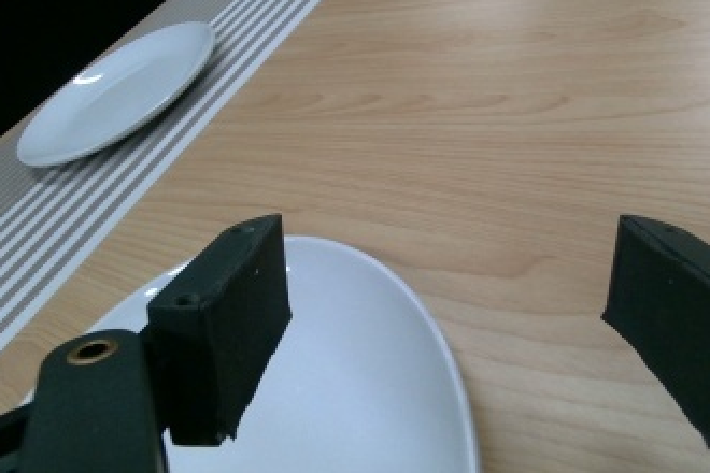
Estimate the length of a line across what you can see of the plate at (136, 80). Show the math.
Real span ≈ 20.0 cm
Opposite edges: (17, 157), (214, 34)
Span in the image = √((214 − 17)² + (157 − 34)²) = 232 px
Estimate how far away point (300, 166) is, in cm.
28.2
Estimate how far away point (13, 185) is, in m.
0.410
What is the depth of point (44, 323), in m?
0.271
